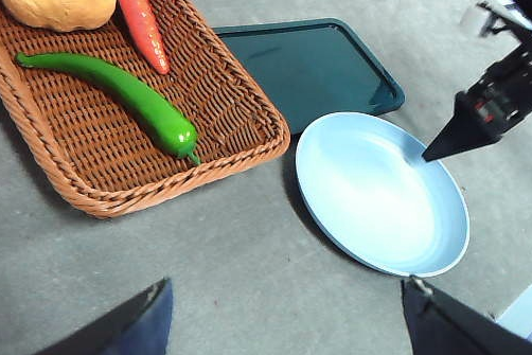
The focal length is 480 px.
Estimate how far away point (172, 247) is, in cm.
37.2
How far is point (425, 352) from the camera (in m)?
0.114
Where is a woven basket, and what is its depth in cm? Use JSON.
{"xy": [250, 130], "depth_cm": 43.7}
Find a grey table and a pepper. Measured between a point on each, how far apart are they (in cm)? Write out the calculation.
Grey table: at (261, 313), depth ≈ 37.1 cm
Pepper: at (117, 92), depth ≈ 39.8 cm
Offset across the image ≈ 21.3 cm
Depth offset = 39.8 - 37.1 = 2.7 cm
Total distance = √(offset across the image² + depth offset²) = √(21.3² + 2.7²) = 21.5 cm
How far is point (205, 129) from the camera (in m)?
0.448
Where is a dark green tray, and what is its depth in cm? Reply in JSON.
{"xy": [308, 63], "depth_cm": 57.9}
